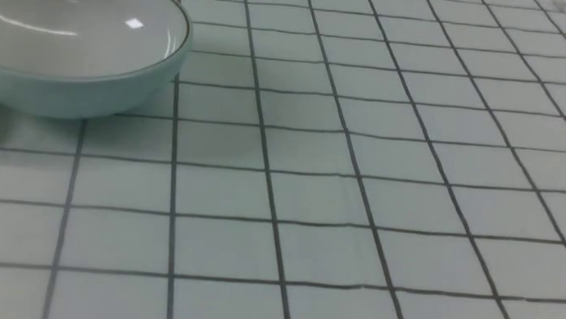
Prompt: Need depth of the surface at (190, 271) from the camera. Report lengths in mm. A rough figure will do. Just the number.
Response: 309

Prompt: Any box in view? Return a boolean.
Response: false

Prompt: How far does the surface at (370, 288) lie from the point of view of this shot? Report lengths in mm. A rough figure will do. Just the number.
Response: 321

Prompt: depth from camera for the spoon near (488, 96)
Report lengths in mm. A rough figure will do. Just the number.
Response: not visible

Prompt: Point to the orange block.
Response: orange block not found

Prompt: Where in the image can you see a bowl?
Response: (61, 40)

